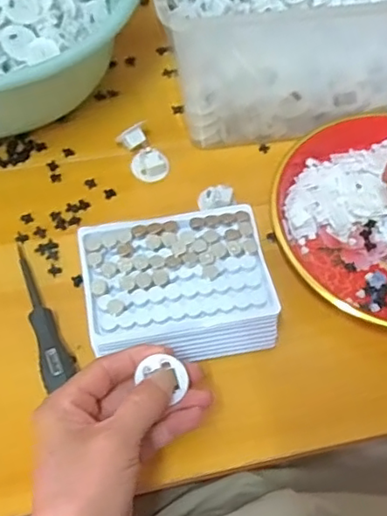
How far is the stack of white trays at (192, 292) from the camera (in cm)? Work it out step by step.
Edge pixels: (83, 287), (275, 287)
Physical span ≈ 14.3 cm
Apparent span = 275 - 83 = 192 px
Focal length ≈ 580 px
Distance = focal length × physical span / apparent span = 580 × 14.3 / 192 = 43.2 cm
